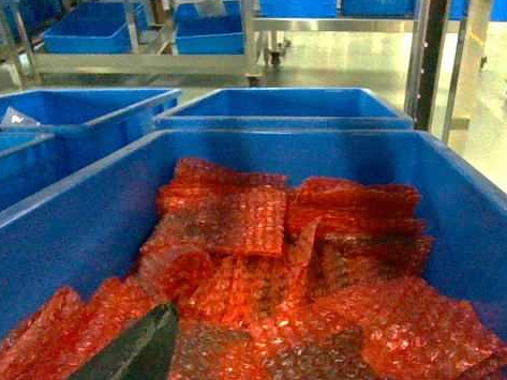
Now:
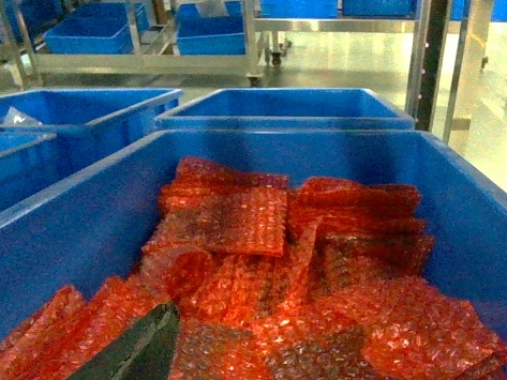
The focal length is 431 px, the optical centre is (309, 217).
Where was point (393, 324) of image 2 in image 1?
[393, 325]
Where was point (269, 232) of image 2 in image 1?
[268, 233]
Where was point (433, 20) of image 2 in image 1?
[432, 20]
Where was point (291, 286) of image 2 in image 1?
[289, 287]
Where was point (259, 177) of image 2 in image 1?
[258, 177]
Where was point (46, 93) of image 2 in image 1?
[44, 93]
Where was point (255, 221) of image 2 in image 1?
[254, 221]
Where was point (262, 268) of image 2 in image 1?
[260, 268]
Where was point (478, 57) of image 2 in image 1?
[477, 56]
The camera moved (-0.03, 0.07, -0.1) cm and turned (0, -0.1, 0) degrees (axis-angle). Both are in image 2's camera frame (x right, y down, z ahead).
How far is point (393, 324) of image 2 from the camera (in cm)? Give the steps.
In image 1: (393, 325)
Lens distortion: small
Without the rotation = (393, 325) rotated by (0, 0.1, 0) degrees = (394, 325)
Parallax in x = 394 - 393 = 1 px, too small to triangulate
Estimated depth ≈ 27.7 cm
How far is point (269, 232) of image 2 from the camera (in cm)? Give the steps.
In image 1: (268, 233)
Lens distortion: small
Without the rotation = (268, 233) rotated by (0, 0.1, 0) degrees = (269, 233)
Parallax in y = 233 - 232 = 1 px, too small to triangulate
Estimated depth ≈ 42.8 cm
